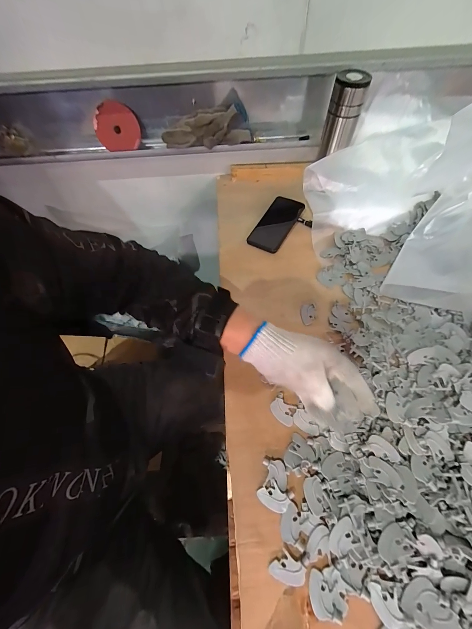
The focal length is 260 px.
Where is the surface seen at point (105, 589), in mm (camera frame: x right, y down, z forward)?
(-179, 376, 354)

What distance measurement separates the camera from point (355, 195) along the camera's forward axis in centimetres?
57.2

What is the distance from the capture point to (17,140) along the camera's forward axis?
61.5 cm

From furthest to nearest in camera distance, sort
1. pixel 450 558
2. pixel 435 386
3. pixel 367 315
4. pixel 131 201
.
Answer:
pixel 131 201, pixel 367 315, pixel 435 386, pixel 450 558

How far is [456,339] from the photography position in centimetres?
44.7

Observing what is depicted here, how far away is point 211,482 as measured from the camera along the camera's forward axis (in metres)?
0.712

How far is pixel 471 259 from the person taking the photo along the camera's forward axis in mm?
458

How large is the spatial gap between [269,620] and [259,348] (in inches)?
12.42

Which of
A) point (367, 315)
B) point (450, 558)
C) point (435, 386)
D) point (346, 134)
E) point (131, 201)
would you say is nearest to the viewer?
point (450, 558)

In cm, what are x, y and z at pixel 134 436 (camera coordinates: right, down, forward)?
(-19.9, 23.7, 50.5)

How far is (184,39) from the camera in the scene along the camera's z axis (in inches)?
22.87

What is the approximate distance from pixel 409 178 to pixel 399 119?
179 millimetres

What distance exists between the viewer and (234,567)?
32.8 centimetres

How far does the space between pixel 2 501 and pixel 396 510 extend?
0.421 metres

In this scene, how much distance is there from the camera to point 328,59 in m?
0.516

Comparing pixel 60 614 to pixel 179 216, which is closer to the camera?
pixel 60 614

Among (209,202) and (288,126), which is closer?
(288,126)

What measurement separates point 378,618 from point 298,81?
106.2 centimetres

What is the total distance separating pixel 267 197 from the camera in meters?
0.658

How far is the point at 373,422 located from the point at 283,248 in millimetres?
381

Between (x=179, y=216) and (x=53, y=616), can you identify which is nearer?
(x=53, y=616)

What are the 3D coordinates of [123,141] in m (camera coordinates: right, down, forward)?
(-0.273, -0.418, 0.628)

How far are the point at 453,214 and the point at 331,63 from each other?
388mm
